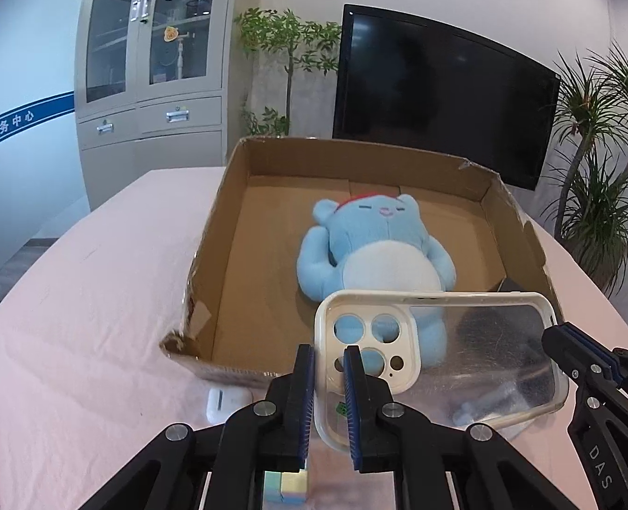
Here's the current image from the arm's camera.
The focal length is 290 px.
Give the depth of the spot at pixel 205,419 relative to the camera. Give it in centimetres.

22.8

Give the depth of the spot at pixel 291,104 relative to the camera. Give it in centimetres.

129.1

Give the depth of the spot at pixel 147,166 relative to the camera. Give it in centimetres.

107.5

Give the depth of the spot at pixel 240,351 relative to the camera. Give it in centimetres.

28.9

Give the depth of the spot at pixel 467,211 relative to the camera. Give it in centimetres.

45.8

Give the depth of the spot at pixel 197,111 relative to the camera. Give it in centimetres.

97.5

